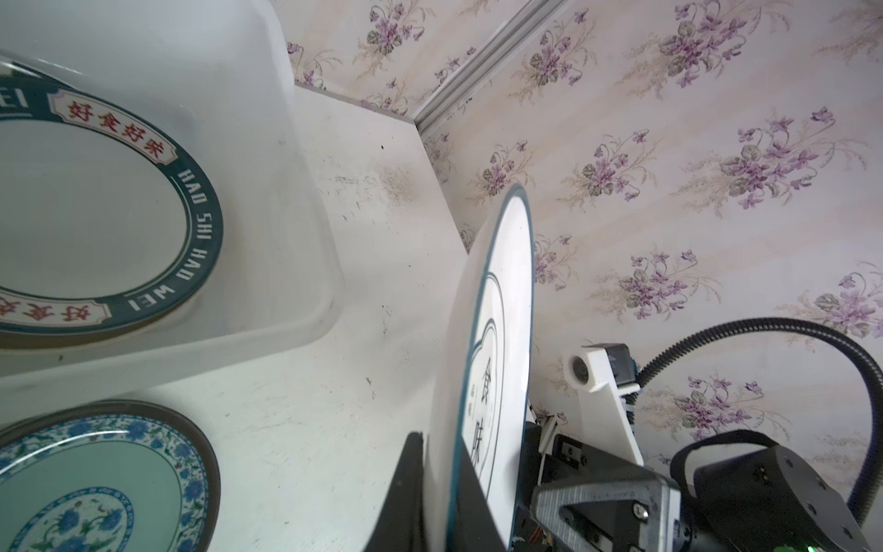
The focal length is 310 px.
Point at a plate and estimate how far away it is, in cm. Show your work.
Position in the image: (111, 223)
Opposite edges: (111, 103), (111, 330)
Span in pixels = 330 - 103 = 227 px
Actual span ~ 18.0 cm
Distance = focal length * actual span / span in pixels = 310 * 18.0 / 227 = 24.6 cm
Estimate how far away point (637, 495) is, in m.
0.186
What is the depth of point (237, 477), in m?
0.269
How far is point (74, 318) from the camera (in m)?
0.210
